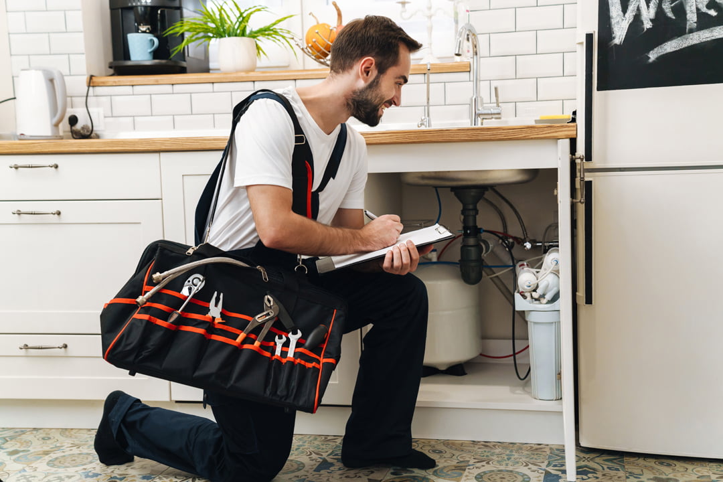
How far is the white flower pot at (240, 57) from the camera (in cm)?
248.2
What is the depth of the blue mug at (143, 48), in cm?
253.9
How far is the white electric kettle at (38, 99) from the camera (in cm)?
235.7
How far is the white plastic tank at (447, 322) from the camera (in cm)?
205.9
